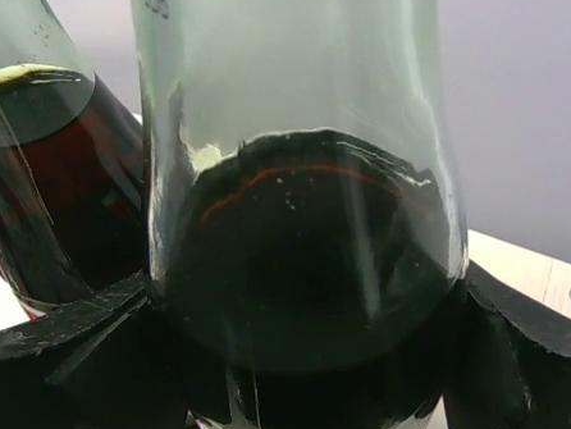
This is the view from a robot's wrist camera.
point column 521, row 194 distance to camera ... 0.47 m
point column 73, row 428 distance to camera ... 0.08 m
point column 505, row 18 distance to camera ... 0.34 m
